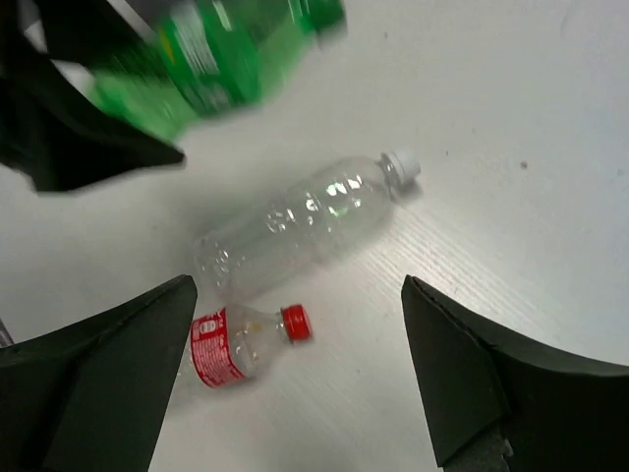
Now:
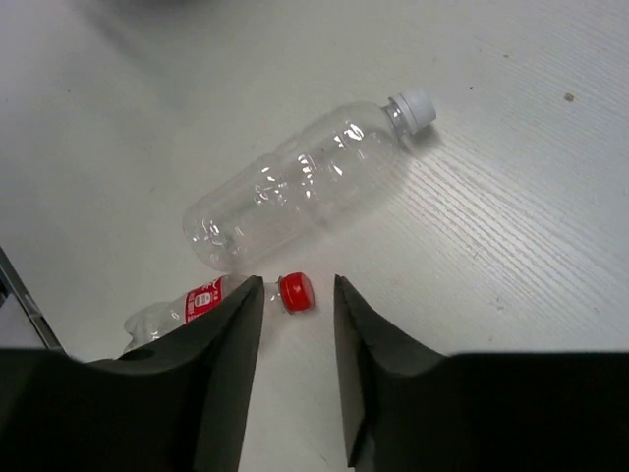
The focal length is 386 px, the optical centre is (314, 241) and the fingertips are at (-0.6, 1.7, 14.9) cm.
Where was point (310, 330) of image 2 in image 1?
[306, 361]
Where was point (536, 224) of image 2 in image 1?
[505, 265]
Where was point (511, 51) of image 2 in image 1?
[479, 125]
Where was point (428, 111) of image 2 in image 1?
[415, 167]
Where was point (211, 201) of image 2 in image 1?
[224, 230]
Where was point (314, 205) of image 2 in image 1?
[314, 242]
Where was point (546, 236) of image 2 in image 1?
[514, 275]
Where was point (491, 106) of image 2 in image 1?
[464, 168]
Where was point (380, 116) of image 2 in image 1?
[374, 169]
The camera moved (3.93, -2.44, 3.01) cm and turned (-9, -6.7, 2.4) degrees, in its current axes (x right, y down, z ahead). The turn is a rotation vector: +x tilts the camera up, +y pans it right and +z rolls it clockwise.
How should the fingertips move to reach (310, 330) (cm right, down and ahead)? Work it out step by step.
Match in image 1: (306, 361)
Lens distortion: small
With the camera's turn undone = (306, 361) rotated by (9, 6.7, -2.4) degrees = (354, 297)
Disparity in x = 354 − 310 = 44 px
Pixels from centre = 354 − 314 = 40 px
Depth = (focal length × move right − pixels from centre × move ahead) ÷ disparity = (386 × 3.93 − 40 × 3.01) ÷ 44 = (1516.98 − 120.4) ÷ 44 = 1396.58 ÷ 44 = 31.7 cm
Right of the camera = (x − centre x) × depth ÷ focal length = (310 − 314) × 31.7 ÷ 386 = -0.3 cm
Down from the camera = (y − centre y) × depth ÷ focal length = (330 − 241) × 31.7 ÷ 386 = 7.3 cm
Offset = (right, down, depth) − fingertips = (-0.3, 7.3, 31.7) − (-0.6, 1.7, 14.9) = (0.3, 5.6, 16.8) cm
Between the fingers? no
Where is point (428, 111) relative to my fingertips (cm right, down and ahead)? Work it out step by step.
Match in image 1: (415, 167)
Lens distortion: small
With the camera's turn undone = (415, 167) rotated by (9, 6.7, -2.4) degrees = (466, 92)
Disparity in x = 466 − 428 = 38 px
Pixels from centre = 466 − 314 = 152 px
Depth = (focal length × move right − pixels from centre × move ahead) ÷ disparity = (386 × 3.93 − 152 × 3.01) ÷ 38 = (1516.98 − 457.52) ÷ 38 = 1059.46 ÷ 38 = 27.9 cm
Right of the camera = (x − centre x) × depth ÷ focal length = (428 − 314) × 27.9 ÷ 386 = 8.2 cm
Down from the camera = (y − centre y) × depth ÷ focal length = (111 − 241) × 27.9 ÷ 386 = -9.4 cm
Offset = (right, down, depth) − fingertips = (8.2, -9.4, 27.9) − (-0.6, 1.7, 14.9) = (8.8, -11.1, 13.0) cm
Between the fingers? no
